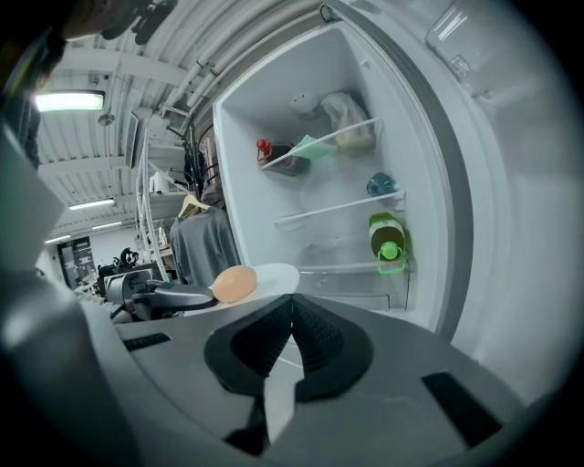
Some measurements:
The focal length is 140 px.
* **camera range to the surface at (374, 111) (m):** 0.290
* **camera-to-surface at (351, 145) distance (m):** 0.421
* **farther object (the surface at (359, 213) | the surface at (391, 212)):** surface at (359, 213)
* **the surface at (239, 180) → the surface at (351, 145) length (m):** 0.396
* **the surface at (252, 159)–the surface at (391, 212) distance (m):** 0.526
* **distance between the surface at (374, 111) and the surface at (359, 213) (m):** 0.411
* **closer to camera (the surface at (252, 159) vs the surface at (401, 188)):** surface at (401, 188)
